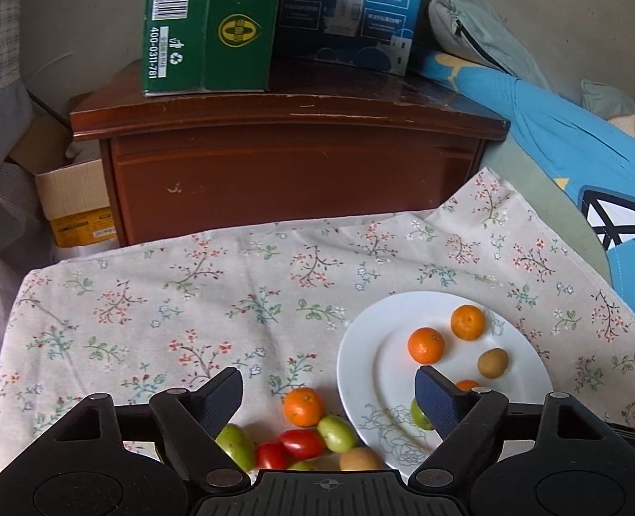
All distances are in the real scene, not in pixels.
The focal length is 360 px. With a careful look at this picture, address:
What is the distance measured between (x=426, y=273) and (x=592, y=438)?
1.092 feet

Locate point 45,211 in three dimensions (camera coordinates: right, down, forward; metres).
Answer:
(-0.391, -0.075, 0.405)

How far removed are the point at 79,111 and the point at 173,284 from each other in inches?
7.71

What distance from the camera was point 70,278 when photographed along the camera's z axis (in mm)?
318

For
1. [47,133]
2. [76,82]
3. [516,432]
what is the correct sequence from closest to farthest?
[516,432] → [47,133] → [76,82]

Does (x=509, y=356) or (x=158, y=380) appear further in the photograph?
(x=509, y=356)

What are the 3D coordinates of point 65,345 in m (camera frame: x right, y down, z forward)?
(-0.232, 0.074, 0.262)

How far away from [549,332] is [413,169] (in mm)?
255

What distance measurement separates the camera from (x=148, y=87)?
0.269 meters

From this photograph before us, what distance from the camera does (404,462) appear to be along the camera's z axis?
21.4 cm

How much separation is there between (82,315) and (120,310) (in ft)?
0.135

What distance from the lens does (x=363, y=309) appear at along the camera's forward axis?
345mm

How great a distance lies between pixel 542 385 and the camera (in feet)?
0.894

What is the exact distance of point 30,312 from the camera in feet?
0.904

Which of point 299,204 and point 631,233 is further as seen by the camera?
point 299,204

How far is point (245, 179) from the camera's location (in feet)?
1.206

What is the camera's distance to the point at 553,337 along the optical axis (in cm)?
33.7
